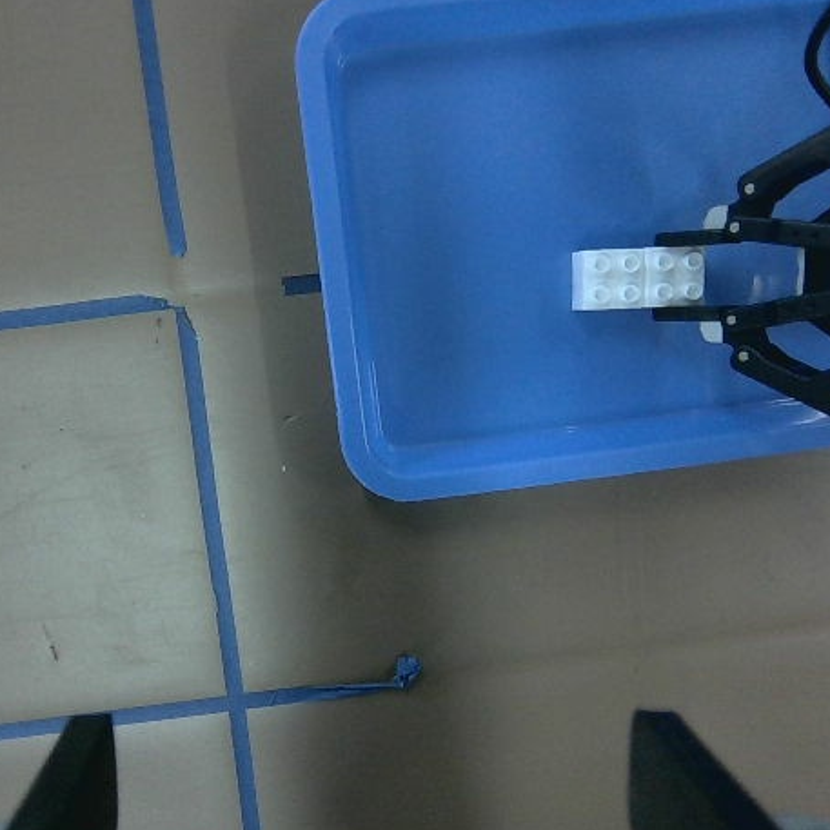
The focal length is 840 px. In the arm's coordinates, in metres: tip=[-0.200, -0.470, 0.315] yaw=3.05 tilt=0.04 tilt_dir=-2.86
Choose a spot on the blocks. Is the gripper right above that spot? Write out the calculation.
Blocks: pixel (632, 280)
Spot straight below the gripper: (316, 464)
Error right in the picture ≈ 0.171 m
Error up in the picture ≈ 0.100 m
Picture right, in the arm's axes = (cos(yaw), sin(yaw)) = (cos(3.05), sin(3.05)) = (-0.996, 0.091)
Picture up, in the arm's axes = (-sin(yaw), cos(yaw)) = (-0.091, -0.996)
Move = error right · picture right + error up · picture up = 0.171 · (-0.996, 0.091) + 0.100 · (-0.091, -0.996) = (-0.179, -0.084) m
New position = tip + move = (-0.200, -0.470) + (-0.179, -0.084) = (-0.379, -0.554) m
Distance to move = √((-0.179)² + (-0.084)²) = 0.198 m
Lined up (within 0.02 m)? 0.198 ≥ 0.02, so no
